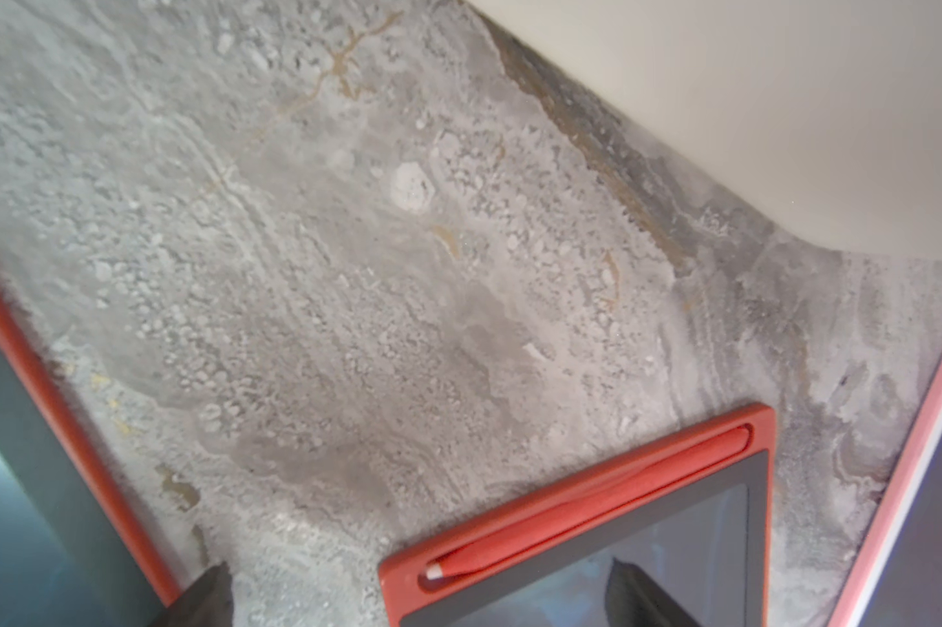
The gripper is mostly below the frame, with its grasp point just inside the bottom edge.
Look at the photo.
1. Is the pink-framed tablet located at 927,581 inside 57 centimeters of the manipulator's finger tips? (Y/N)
Y.
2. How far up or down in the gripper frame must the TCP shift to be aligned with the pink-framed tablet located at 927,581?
Down 10.4 centimeters.
